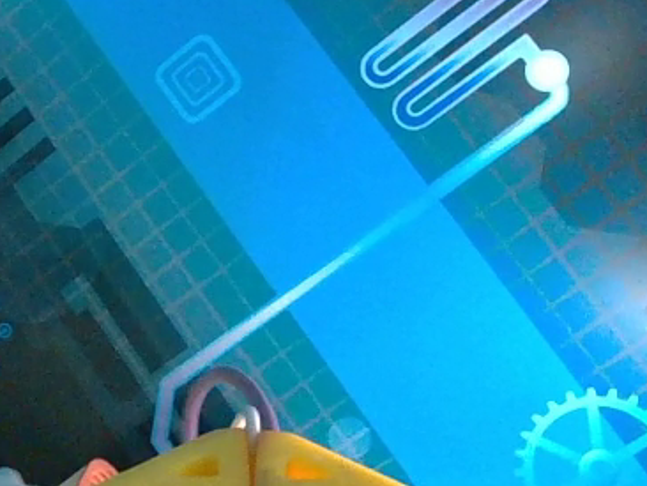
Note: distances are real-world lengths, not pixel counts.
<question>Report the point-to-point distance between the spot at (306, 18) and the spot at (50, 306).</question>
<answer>417 mm</answer>
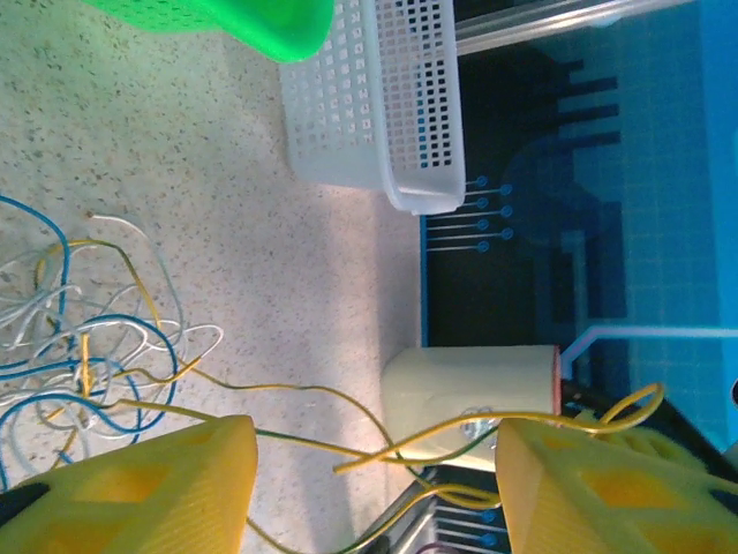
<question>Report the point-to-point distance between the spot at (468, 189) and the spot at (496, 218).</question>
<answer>69 mm</answer>
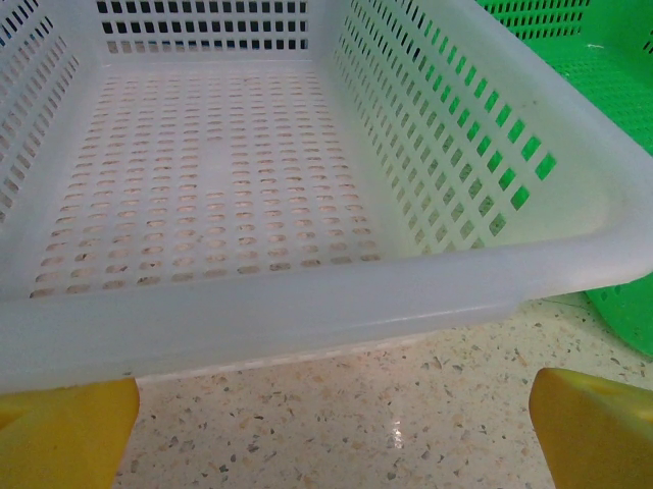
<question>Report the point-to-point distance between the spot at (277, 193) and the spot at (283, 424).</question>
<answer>129 mm</answer>
